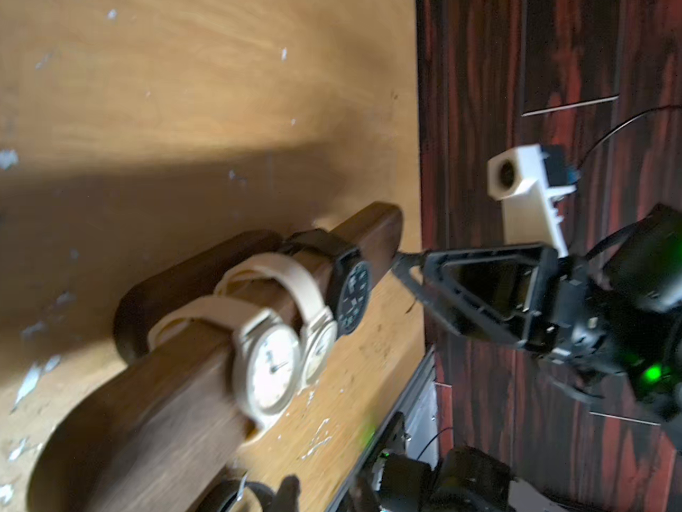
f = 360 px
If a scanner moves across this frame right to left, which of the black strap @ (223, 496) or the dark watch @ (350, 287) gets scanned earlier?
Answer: The dark watch
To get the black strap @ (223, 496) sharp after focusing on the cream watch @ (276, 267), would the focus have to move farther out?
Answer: Yes
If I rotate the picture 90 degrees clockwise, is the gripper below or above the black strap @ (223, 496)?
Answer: Below
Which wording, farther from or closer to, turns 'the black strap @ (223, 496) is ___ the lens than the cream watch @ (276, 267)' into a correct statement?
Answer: Farther from
